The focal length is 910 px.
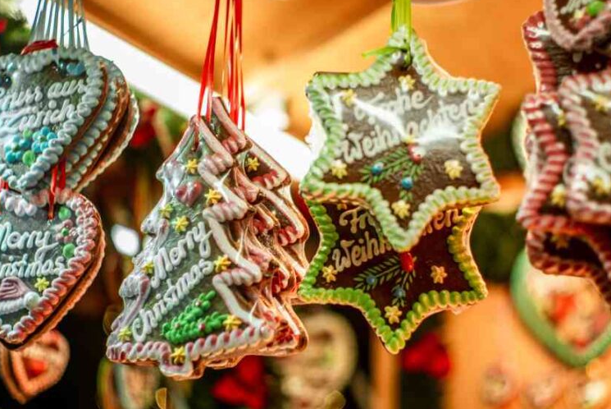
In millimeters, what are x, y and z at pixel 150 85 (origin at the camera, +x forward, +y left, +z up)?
(2598, 440, 339)

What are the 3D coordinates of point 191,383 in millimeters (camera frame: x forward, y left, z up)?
(3248, 407, -640)

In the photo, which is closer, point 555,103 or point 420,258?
point 555,103

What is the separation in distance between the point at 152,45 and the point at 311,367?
1.63 m

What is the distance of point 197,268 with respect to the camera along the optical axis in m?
1.27

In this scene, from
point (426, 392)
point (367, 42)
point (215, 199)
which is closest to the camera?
point (215, 199)

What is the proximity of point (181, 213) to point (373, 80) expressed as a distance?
1.10 feet

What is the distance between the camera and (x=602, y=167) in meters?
0.99

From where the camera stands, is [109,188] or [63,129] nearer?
[63,129]

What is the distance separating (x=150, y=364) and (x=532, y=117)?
628 millimetres

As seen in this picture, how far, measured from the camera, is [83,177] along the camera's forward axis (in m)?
1.36

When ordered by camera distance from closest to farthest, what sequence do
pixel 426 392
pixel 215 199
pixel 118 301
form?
pixel 215 199 < pixel 118 301 < pixel 426 392

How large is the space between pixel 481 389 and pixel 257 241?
247 centimetres

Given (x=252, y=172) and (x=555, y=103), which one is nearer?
(x=555, y=103)

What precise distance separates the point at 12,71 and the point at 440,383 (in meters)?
2.60

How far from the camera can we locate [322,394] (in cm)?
361

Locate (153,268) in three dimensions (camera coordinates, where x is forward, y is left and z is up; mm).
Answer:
(1306, 217, -91)

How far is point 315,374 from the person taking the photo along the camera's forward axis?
362 centimetres

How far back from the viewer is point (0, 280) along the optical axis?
4.48 ft

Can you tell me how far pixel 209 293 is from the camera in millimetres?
1252

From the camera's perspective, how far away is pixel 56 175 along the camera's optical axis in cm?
135

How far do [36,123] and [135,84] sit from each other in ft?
4.11

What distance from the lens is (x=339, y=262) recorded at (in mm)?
1325
